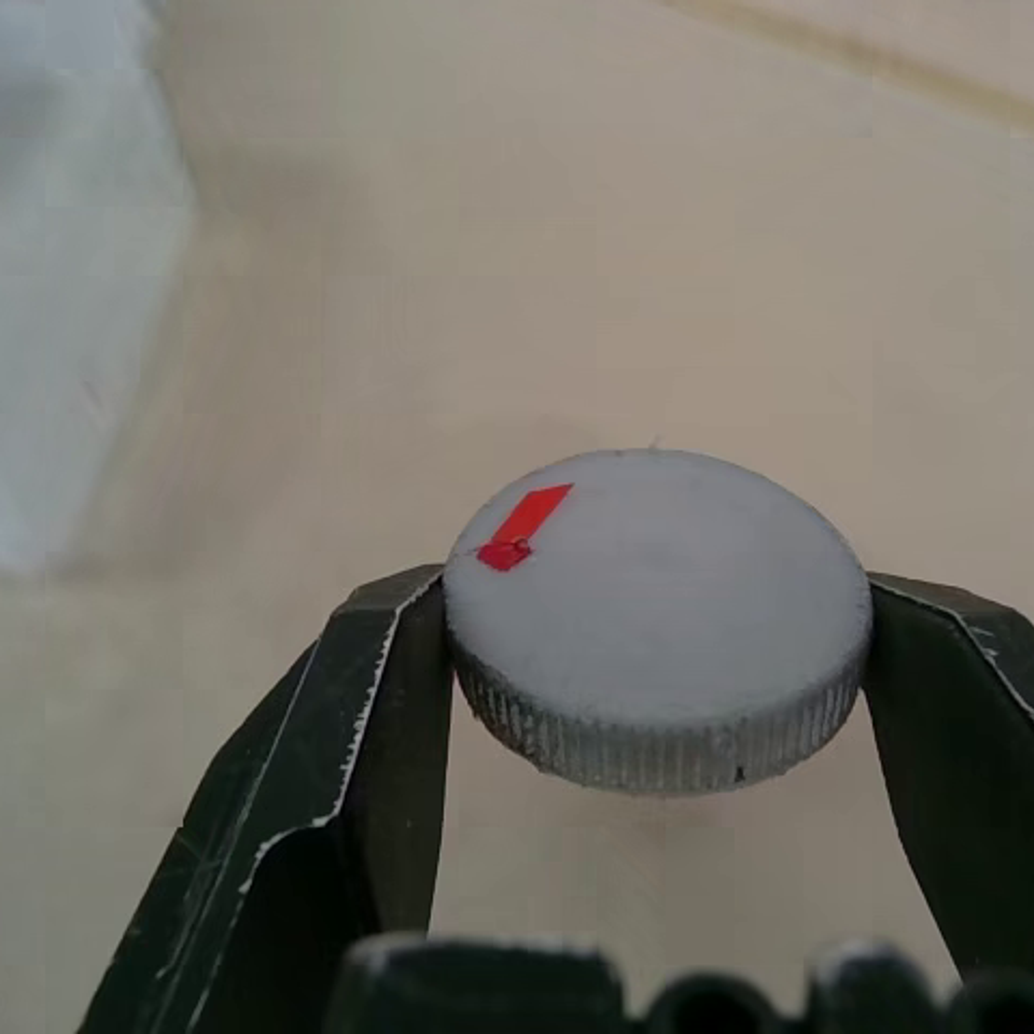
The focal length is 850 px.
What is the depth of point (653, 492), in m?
0.103
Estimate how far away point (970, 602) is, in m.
0.081
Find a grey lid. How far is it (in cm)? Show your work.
Position in the image: (666, 640)
Edges: (449, 622), (869, 622)
Size in the image = 869 - 449 = 420 px
Actual size: about 4.3 cm
Distance = focal length * actual size / size in the image = 850 * 4.3 / 420 = 8.7 cm
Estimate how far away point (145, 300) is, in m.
0.173
